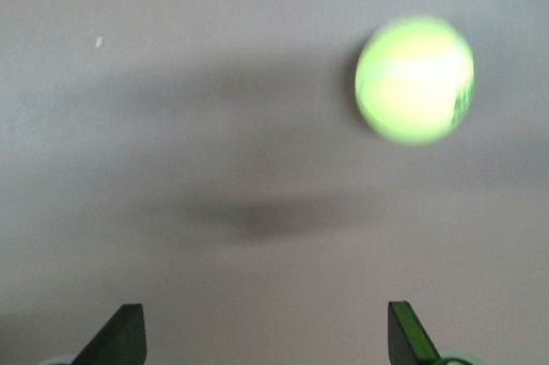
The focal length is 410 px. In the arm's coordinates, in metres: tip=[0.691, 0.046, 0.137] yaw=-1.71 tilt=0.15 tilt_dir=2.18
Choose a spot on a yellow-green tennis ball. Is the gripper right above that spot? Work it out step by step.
Yellow-green tennis ball: pixel (416, 65)
Where the gripper would land: (298, 199)
Offset right in the picture ≈ 0.069 m
Offset up in the picture ≈ 0.096 m
Picture right, in the arm's axes = (cos(yaw), sin(yaw)) = (cos(-1.71), sin(-1.71)) = (-0.139, -0.990)
Picture up, in the arm's axes = (-sin(yaw), cos(yaw)) = (0.990, -0.139)
Move = offset right × picture right + offset up × picture up = 0.069 × (-0.139, -0.990) + 0.096 × (0.990, -0.139) = (0.085, -0.082) m
Goal = tip + move = (0.691, 0.046) + (0.085, -0.082) = (0.776, -0.036) m
Distance to move = √(0.085² + (-0.082)²) = 0.118 m
Lined up (within 0.02 m)? 0.118 ≥ 0.02, so no
